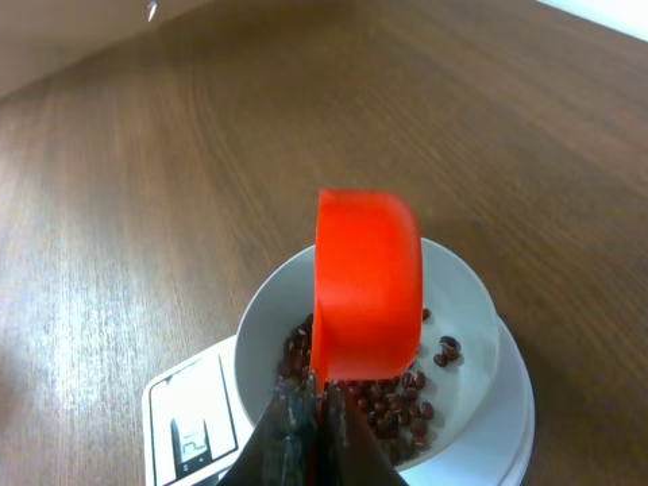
1. If I'm looking through this camera, how far away is pixel x=485, y=305?
Options: 19.3 centimeters | 54.1 centimeters | 32.3 centimeters | 11.5 centimeters
19.3 centimeters
2. Less than 14 centimeters from the camera: is that where pixel x=54, y=400 is?
Options: Yes | No
No
3. What depth would a depth sensor at the camera report for pixel x=616, y=373?
Options: 24.1 centimeters | 54.8 centimeters | 16.0 centimeters | 36.3 centimeters
24.1 centimeters
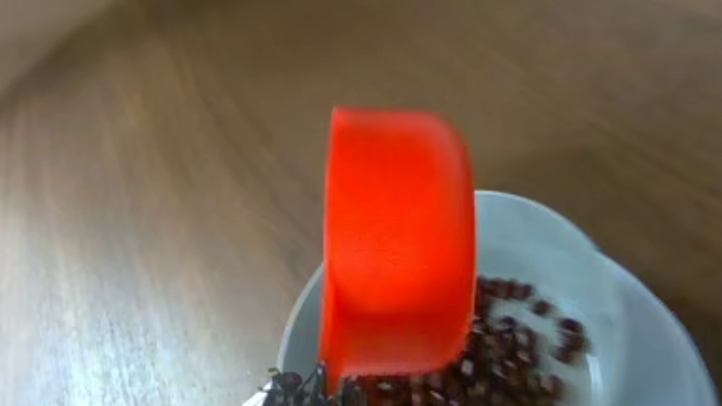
4. If I'm looking through this camera, how far away is pixel x=507, y=321?
Options: 42.3 centimeters | 72.8 centimeters | 24.5 centimeters | 125.5 centimeters
24.5 centimeters
5. Less than 30 centimeters from the camera: is that where pixel x=203, y=187 is?
Options: Yes | No
No
6. What depth would a depth sensor at the camera report for pixel x=628, y=382?
Options: 35.1 centimeters | 21.4 centimeters | 13.1 centimeters
21.4 centimeters
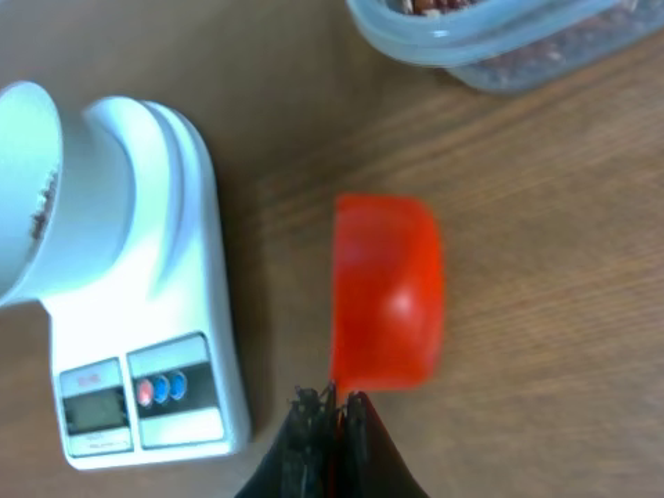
7. If I'm looking through this camera, how far away is pixel x=18, y=209?
Options: 28.8 centimeters | 129.7 centimeters | 61.2 centimeters | 13.6 centimeters
28.8 centimeters
8. Less than 50 centimeters from the camera: is that where pixel x=299, y=104 is?
Options: No | Yes
Yes
9. What depth would a depth sensor at the camera report for pixel x=288, y=363?
Options: 22.9 centimeters | 4.8 centimeters | 10.5 centimeters | 2.2 centimeters
22.9 centimeters
